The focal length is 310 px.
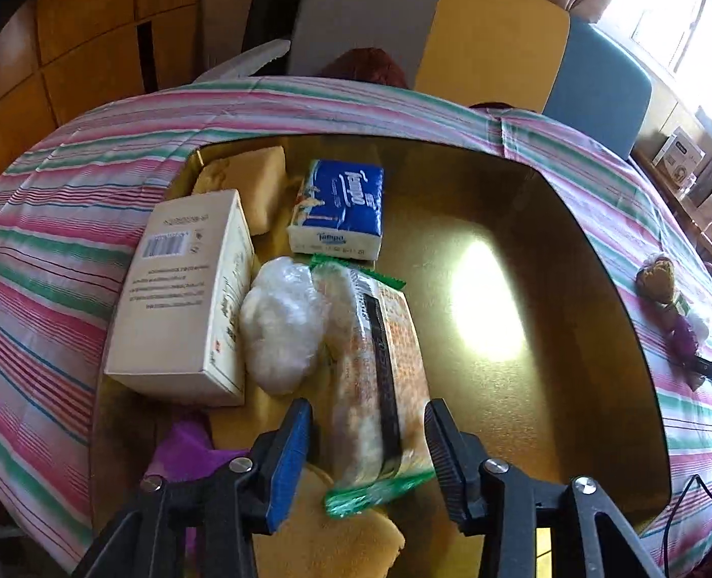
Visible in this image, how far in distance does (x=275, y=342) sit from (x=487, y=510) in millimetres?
103

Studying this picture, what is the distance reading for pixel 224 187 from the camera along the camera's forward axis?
180 mm

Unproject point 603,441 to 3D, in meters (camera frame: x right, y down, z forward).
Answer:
(0.168, 0.098, 0.142)

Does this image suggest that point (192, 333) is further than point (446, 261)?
No

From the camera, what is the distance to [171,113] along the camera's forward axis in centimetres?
32.7

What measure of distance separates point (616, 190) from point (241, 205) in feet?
1.708

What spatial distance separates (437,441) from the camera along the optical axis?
0.089m

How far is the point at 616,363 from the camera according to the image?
0.144m

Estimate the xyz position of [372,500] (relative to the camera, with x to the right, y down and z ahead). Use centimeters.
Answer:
(0.6, 7.7, 9.5)

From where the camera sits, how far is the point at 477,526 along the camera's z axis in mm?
56

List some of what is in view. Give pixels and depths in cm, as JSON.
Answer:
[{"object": "purple packet", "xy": [187, 446], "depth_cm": 9.9}, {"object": "long cracker packet", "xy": [374, 374], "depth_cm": 11.6}, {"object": "blue tissue pack", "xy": [341, 206], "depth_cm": 17.9}, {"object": "white plastic wad", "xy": [284, 323], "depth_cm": 13.0}, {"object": "cream box", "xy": [182, 293], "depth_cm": 11.4}, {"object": "gold-lined tray", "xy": [526, 233], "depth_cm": 24.0}]

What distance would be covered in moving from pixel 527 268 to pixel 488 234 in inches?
1.69

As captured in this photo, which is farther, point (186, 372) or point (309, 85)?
point (309, 85)

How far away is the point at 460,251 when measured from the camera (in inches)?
8.74

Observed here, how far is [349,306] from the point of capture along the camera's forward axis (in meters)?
0.130

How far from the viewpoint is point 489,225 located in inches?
9.65

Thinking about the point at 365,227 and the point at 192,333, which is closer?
the point at 192,333

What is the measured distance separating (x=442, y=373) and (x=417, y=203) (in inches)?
5.55
